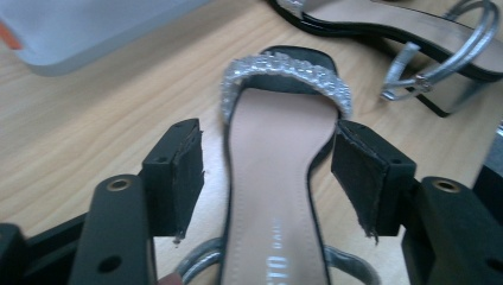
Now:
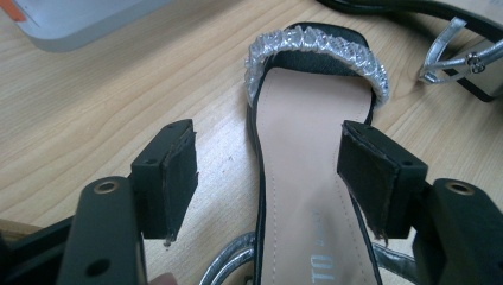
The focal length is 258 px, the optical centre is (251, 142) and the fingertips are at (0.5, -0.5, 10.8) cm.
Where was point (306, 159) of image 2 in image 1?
[273, 172]
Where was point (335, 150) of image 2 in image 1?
[301, 162]
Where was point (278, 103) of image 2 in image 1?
[251, 121]
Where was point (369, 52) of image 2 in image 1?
[333, 74]
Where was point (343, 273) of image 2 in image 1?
[297, 272]
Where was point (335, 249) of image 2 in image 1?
[291, 251]
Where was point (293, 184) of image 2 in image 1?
[258, 194]
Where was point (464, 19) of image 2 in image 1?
[417, 44]
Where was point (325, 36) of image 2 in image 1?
[292, 60]
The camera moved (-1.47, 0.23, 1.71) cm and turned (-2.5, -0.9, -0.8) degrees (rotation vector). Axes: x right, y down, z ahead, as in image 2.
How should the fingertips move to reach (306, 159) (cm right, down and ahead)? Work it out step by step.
Same point in image 1: (273, 172)
Lens distortion: small
Corrected for the turn = (273, 172) rotated by (2.5, 0.9, 0.8) degrees = (277, 161)
Disparity in x = 277 - 306 = -29 px
Pixels from centre = 277 - 251 = 26 px
Depth = (focal length · move right - pixels from centre · move ahead) / disparity = (258 · (-1.47) - 26 · 1.71) / (-29) = (-379.26 - 44.46) / (-29) = -423.72 / (-29) = 14.6 cm
Right of the camera = (x - centre x) · depth / focal length = (306 - 251) · 14.6 / 258 = 3.1 cm
Down from the camera = (y - centre y) · depth / focal length = (159 - 142) · 14.6 / 258 = 1.0 cm
From the fingertips = (right, down, depth) - fingertips = (3.1, 1.0, 14.6) - (0.5, -0.5, 10.8) = (2.6, 1.5, 3.8) cm
Would closing now pinch that exact spot? no
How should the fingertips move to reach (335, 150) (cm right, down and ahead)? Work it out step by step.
Same point in image 1: (301, 162)
Lens distortion: small
Corrected for the turn = (301, 162) rotated by (2.5, 0.9, 0.8) degrees = (305, 151)
Disparity in x = 305 - 335 = -30 px
Pixels from centre = 305 - 251 = 54 px
Depth = (focal length · move right - pixels from centre · move ahead) / disparity = (258 · (-1.47) - 54 · 1.71) / (-30) = (-379.26 - 92.34) / (-30) = -471.6 / (-30) = 15.7 cm
Right of the camera = (x - centre x) · depth / focal length = (335 - 251) · 15.7 / 258 = 5.1 cm
Down from the camera = (y - centre y) · depth / focal length = (150 - 142) · 15.7 / 258 = 0.5 cm
From the fingertips = (right, down, depth) - fingertips = (5.1, 0.5, 15.7) - (0.5, -0.5, 10.8) = (4.6, 1.0, 4.9) cm
Would closing now pinch that exact spot? no
